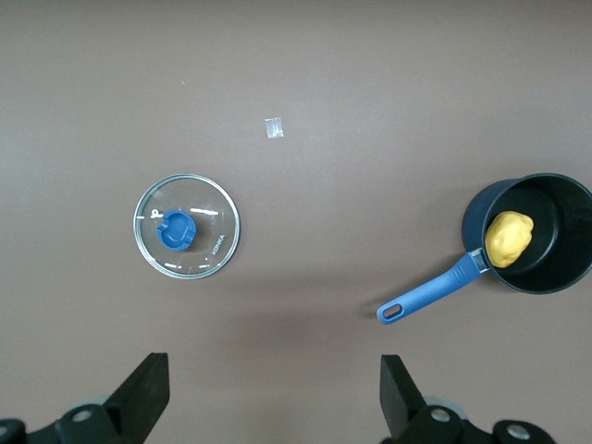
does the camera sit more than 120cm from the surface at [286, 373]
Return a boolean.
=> False
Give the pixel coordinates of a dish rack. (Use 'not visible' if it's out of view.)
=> not visible
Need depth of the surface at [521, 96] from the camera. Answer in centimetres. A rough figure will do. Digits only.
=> 56
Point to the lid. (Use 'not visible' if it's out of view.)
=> [186, 239]
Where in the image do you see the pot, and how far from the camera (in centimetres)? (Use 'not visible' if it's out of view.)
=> [556, 268], 55cm
